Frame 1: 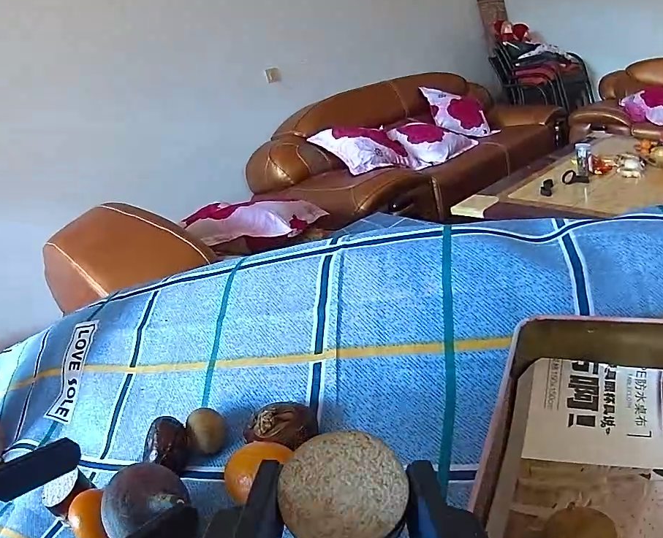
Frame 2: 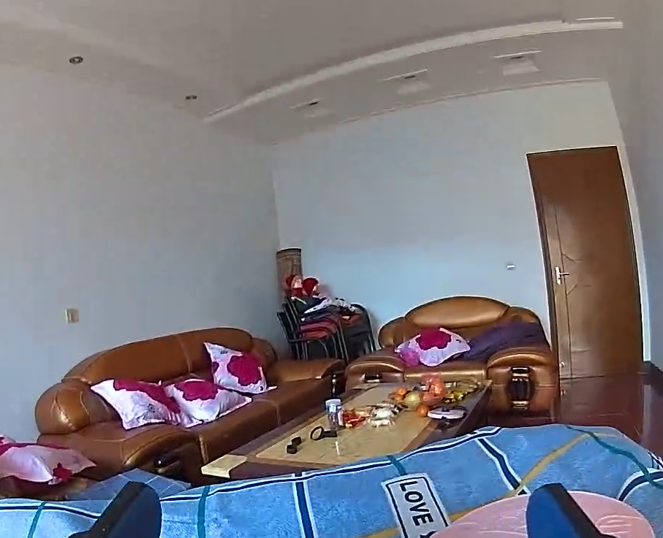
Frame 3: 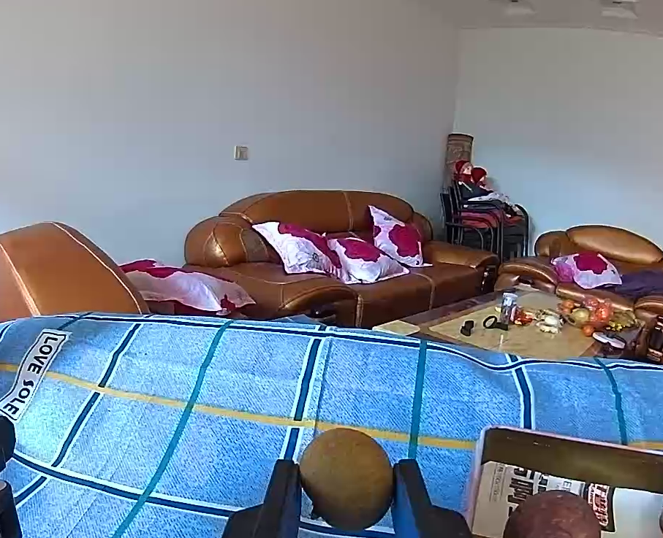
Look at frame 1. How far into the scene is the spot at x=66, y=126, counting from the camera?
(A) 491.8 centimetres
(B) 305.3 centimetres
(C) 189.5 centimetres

C

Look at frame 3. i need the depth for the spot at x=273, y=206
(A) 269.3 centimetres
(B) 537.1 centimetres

A

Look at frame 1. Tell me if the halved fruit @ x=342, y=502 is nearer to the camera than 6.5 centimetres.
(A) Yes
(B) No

B

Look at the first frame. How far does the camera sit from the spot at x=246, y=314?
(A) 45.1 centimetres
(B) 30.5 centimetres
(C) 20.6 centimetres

B

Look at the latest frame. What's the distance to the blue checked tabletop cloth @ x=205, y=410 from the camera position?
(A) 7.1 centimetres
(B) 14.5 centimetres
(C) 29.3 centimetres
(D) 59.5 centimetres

C

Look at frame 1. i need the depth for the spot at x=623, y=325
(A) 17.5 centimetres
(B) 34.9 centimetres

A

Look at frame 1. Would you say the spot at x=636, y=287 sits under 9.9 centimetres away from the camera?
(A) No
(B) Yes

A

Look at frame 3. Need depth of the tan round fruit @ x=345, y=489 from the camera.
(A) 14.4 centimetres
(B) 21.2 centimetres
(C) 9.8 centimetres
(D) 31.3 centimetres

C

